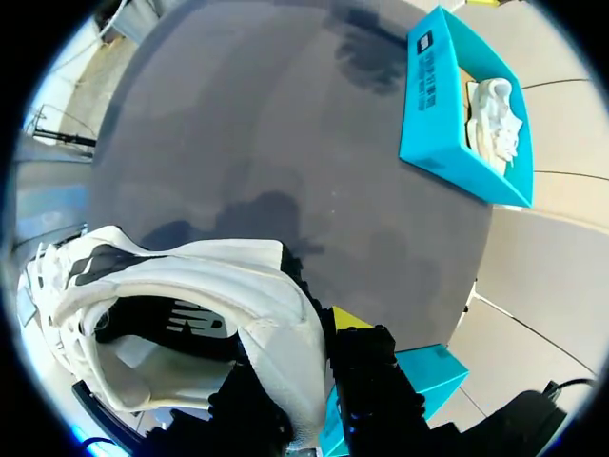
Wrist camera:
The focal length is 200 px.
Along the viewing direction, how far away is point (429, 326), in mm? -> The depth is 402 mm.
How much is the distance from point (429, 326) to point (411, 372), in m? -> It comes to 0.131 m.
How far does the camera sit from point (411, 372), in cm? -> It's roughly 32.1 cm from the lens.
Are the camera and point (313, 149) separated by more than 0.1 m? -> Yes
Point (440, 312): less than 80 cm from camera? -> Yes
